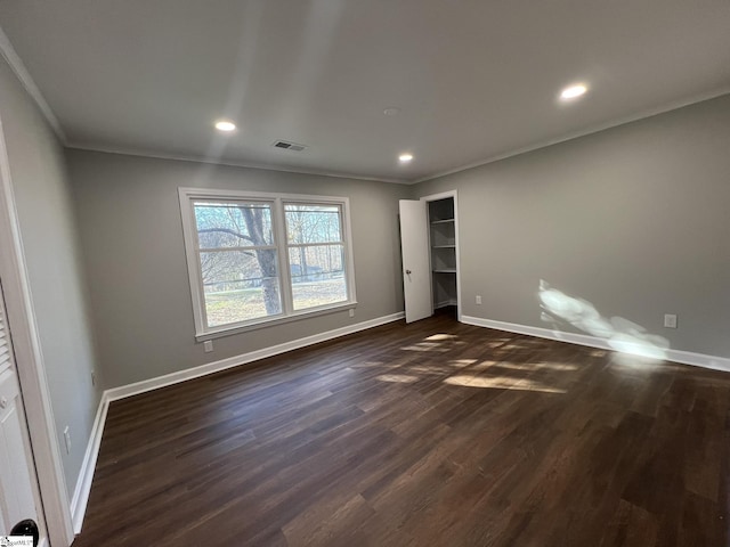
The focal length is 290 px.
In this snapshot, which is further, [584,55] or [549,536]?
[584,55]

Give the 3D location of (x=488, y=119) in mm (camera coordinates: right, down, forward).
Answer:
(1142, -1427, 2672)

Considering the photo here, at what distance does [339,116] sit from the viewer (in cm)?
243

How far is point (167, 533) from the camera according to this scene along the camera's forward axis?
1388mm

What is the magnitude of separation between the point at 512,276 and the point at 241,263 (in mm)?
3562

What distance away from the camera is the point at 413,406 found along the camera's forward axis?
2.34m

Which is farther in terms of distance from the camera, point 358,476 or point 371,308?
point 371,308

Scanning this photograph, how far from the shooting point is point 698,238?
102 inches

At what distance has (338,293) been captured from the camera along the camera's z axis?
4.41 m

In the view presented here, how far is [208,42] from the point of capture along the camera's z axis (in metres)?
1.50

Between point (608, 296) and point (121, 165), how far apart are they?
5186 mm

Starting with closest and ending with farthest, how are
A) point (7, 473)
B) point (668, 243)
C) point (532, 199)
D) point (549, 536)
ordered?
point (7, 473) → point (549, 536) → point (668, 243) → point (532, 199)

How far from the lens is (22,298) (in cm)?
123

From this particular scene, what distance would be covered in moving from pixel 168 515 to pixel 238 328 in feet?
6.96

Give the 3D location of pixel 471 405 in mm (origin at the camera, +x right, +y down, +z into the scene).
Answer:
(850, 1050, 2307)

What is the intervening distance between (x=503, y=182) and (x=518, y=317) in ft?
6.03

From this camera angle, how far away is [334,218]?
14.3 feet

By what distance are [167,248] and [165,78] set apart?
180 centimetres

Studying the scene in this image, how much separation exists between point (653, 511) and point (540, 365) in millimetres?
1661

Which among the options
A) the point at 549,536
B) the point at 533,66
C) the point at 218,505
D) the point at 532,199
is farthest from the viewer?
the point at 532,199

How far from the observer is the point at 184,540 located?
1345mm

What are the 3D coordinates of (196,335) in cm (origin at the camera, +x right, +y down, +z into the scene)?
(-186, 69, 320)

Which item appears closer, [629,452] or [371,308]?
[629,452]
